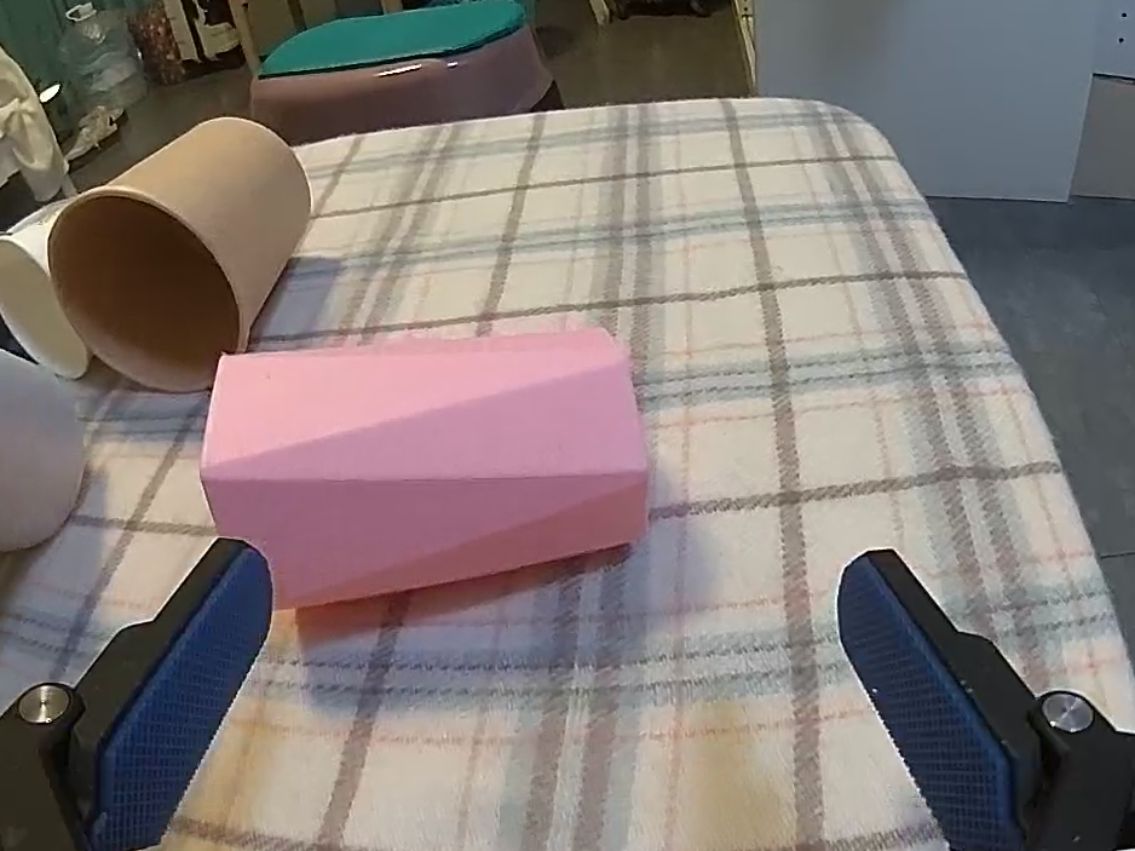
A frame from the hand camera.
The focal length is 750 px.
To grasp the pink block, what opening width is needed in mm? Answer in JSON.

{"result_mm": 56}

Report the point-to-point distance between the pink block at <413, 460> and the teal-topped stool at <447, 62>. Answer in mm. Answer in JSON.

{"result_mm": 613}

